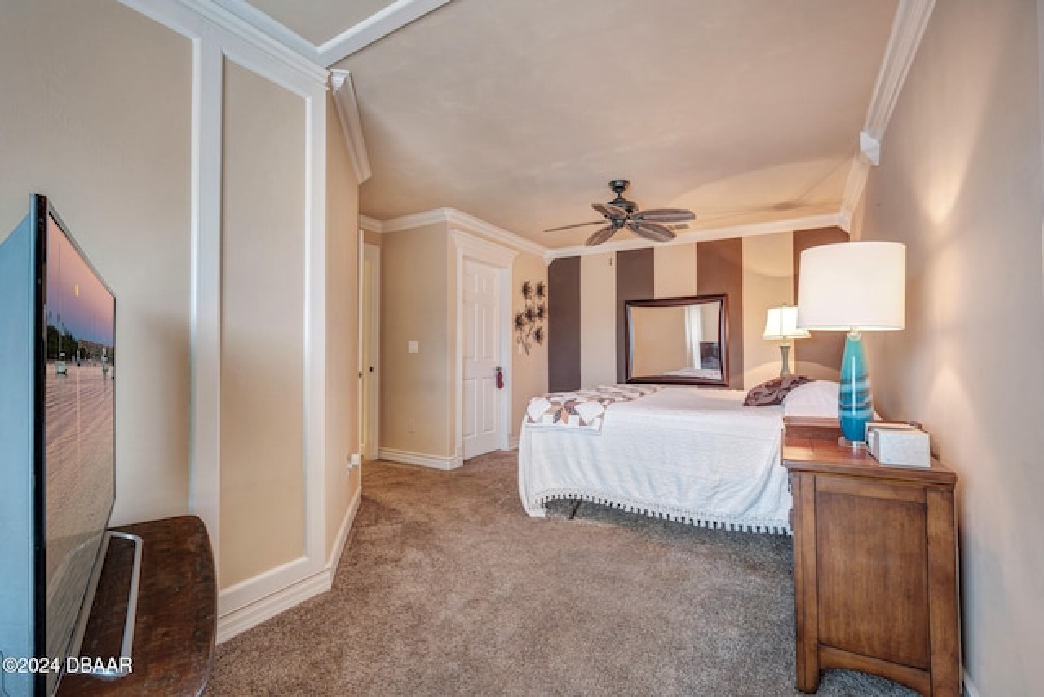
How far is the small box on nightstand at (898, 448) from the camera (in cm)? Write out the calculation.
Endpoints: (866, 442), (930, 447)
Physical size: about 19.8 cm
Size in pixels = sqrt((930 - 866)^2 + (447 - 442)^2) = 64 px
Focal length: about 450 px
Distance = focal length * physical size / size in pixels = 450 * 19.8 / 64 = 139.2 cm
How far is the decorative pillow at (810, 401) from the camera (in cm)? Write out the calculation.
Endpoints: (782, 401), (838, 401)
Physical size: about 30.4 cm
Size in pixels = 838 - 782 = 56 px
Distance = focal length * physical size / size in pixels = 450 * 30.4 / 56 = 244.3 cm
